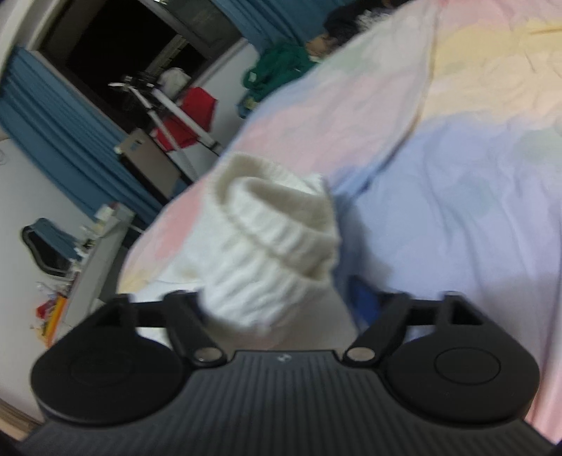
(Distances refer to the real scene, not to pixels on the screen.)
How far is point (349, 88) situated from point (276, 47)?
1128 millimetres

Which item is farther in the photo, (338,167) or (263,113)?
(263,113)

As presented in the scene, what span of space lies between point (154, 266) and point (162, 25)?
1.805 metres

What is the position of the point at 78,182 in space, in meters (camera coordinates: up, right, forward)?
(0.323, -1.757, 1.661)

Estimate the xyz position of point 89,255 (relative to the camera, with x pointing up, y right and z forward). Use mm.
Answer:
(-215, -1255, 1297)

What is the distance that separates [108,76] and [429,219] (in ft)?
7.719

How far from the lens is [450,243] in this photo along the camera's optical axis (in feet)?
0.552

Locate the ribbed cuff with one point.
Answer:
(278, 242)

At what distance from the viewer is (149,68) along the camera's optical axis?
1.648 meters

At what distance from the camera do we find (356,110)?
1.243ft

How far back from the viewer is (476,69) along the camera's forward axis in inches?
9.57

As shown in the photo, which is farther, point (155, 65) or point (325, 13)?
point (155, 65)

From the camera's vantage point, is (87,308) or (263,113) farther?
(87,308)

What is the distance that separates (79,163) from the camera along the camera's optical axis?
1.573 m

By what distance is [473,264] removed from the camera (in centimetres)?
14.7

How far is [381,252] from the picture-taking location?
0.684 ft

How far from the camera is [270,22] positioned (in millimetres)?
1265

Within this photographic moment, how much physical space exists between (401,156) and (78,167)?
7.490 ft
